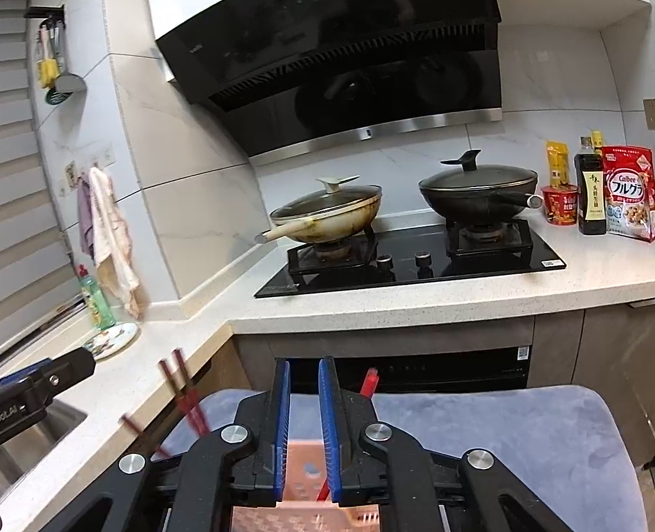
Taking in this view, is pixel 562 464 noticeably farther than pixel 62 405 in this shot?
No

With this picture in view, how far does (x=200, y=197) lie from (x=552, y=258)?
0.954 m

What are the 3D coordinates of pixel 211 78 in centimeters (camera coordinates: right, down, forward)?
(-31.9, -54.3, 79.9)

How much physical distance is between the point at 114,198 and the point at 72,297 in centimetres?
43.4

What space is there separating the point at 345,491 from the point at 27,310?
44.71 inches

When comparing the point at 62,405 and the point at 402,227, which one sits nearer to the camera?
the point at 62,405

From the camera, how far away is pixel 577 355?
21.86 inches

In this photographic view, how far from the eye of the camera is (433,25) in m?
0.616

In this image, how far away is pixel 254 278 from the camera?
1001mm

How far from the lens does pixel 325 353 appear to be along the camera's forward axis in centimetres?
72.2

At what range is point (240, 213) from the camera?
111.9cm

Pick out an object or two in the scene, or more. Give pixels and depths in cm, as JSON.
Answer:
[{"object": "basket", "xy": [306, 526], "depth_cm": 21.1}, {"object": "red chopstick", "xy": [368, 383], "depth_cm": 22.8}, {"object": "mat", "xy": [487, 441], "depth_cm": 35.0}]

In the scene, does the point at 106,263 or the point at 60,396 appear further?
the point at 106,263

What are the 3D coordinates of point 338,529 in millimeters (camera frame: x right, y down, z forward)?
(14, 216, 210)

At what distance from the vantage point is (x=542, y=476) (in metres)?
0.269

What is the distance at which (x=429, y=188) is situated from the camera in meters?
0.767

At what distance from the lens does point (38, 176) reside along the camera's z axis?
77.0 centimetres

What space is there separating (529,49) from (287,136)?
924 mm
